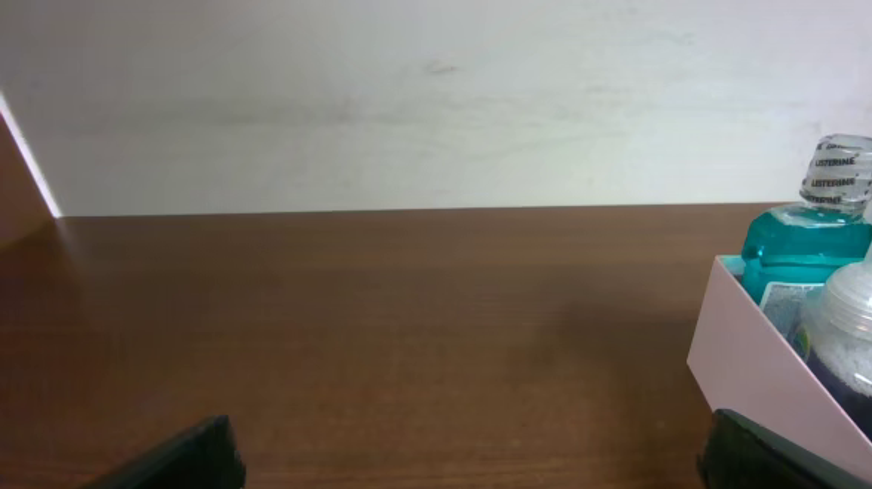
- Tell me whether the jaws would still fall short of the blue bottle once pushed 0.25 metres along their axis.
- no
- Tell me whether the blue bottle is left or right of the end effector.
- Right!
